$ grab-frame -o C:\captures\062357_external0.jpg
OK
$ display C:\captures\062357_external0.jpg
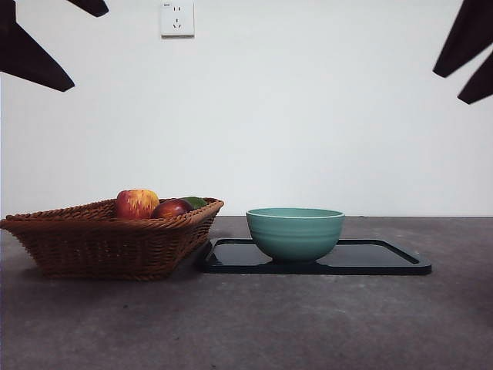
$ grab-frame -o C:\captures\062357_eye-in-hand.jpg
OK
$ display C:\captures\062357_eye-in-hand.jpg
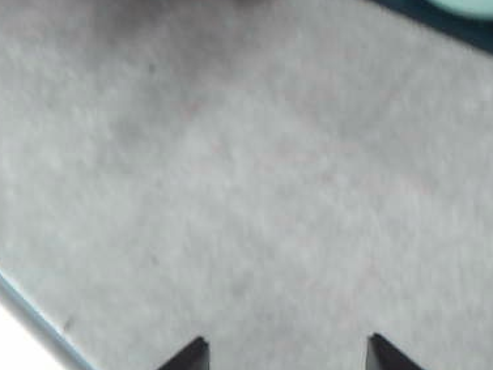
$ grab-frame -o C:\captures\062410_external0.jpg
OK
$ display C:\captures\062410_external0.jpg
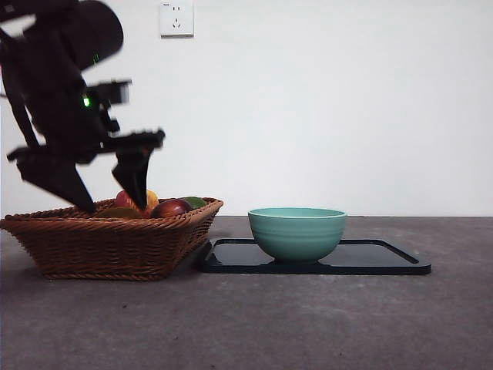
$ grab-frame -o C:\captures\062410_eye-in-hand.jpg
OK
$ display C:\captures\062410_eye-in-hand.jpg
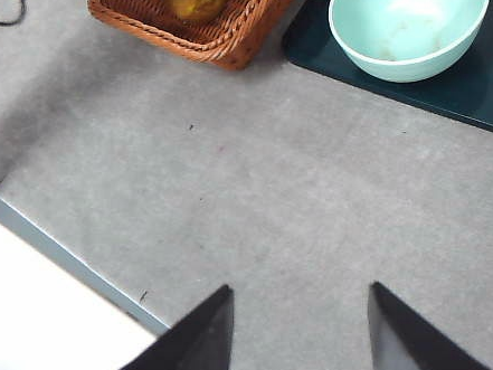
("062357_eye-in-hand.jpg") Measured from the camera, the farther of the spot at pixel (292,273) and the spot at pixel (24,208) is the spot at pixel (24,208).
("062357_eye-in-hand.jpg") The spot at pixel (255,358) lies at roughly 28.6 cm from the camera.
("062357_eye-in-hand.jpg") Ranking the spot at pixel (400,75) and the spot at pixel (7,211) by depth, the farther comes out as the spot at pixel (7,211).
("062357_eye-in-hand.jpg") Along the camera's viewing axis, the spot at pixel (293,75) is 33.3 cm out.
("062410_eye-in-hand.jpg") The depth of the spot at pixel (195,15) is 49.6 cm.
